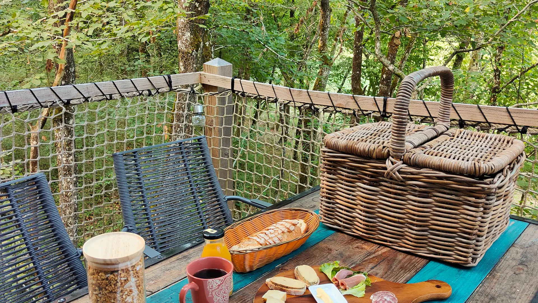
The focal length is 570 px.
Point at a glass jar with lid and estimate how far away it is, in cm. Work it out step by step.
Pixel: (115, 268)
Edges: (111, 232), (119, 302)
Span in the image = sqrt((119 - 111)^2 + (302 - 232)^2) = 70 px
True span: about 11.5 cm
Distance = focal length * true span / span in the image = 570 * 11.5 / 70 = 93.6 cm
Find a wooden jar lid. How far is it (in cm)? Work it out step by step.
Pixel: (113, 248)
Edges: (82, 252), (145, 243)
Span in the image = sqrt((145 - 82)^2 + (252 - 243)^2) = 64 px
True span: about 10.3 cm
Distance = focal length * true span / span in the image = 570 * 10.3 / 64 = 91.7 cm
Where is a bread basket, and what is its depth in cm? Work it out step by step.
Pixel: (260, 225)
Edges: (231, 253), (317, 214)
Span in the image = sqrt((317 - 231)^2 + (253 - 214)^2) = 94 px
True span: about 21.8 cm
Distance = focal length * true span / span in the image = 570 * 21.8 / 94 = 132.2 cm
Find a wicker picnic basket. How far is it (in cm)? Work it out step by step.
Pixel: (421, 181)
Edges: (321, 170), (513, 192)
Span in the image = sqrt((513 - 321)^2 + (192 - 170)^2) = 193 px
True span: about 44.2 cm
Distance = focal length * true span / span in the image = 570 * 44.2 / 193 = 130.5 cm
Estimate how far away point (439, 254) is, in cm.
129.9
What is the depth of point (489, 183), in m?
1.207
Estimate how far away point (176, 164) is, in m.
1.700
